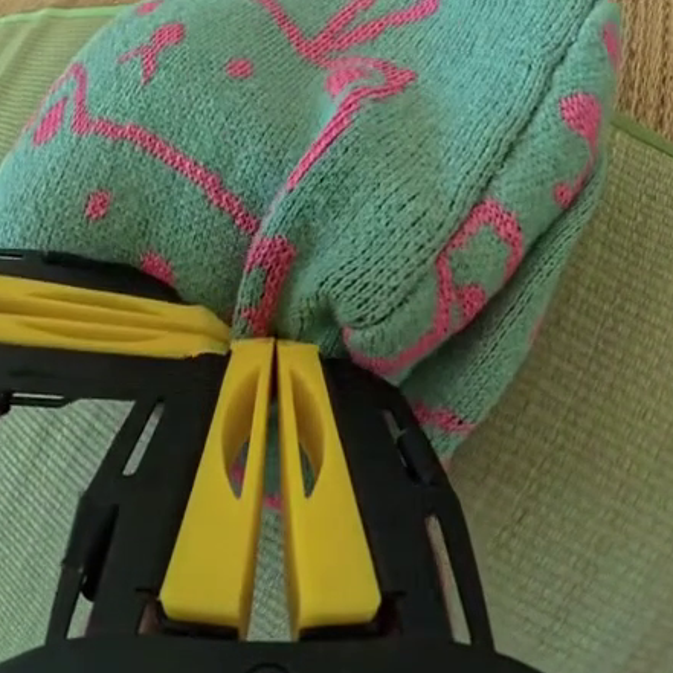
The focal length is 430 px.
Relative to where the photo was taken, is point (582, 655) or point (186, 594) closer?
point (186, 594)

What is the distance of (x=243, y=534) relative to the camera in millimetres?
66

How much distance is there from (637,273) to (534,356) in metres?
0.079

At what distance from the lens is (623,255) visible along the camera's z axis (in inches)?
8.22

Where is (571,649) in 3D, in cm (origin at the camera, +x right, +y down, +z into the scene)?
(13.2, 16.1, 17.4)

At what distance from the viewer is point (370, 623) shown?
0.192 feet

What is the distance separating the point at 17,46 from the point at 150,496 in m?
0.578

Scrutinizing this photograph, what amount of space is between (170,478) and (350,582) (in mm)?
38

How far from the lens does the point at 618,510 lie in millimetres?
186

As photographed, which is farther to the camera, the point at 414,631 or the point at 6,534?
the point at 6,534

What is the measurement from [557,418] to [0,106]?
0.557m

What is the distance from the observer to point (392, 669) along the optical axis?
0.046m

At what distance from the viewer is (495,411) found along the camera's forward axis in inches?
8.05

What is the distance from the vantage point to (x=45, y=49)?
0.327 metres

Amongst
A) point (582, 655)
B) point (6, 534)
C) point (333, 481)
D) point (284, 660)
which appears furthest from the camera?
point (6, 534)

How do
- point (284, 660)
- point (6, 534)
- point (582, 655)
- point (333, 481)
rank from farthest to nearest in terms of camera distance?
point (6, 534) → point (582, 655) → point (333, 481) → point (284, 660)

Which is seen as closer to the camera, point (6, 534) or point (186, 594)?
point (186, 594)

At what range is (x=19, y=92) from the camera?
32.3cm

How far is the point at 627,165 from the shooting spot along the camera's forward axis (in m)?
0.216

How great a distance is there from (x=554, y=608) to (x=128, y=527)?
0.219 meters

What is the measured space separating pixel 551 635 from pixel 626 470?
9.3 centimetres

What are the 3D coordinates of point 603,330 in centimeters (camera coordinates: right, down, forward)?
(14.1, -0.4, 20.5)

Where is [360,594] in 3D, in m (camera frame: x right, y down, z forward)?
(0.005, 0.041, 0.061)
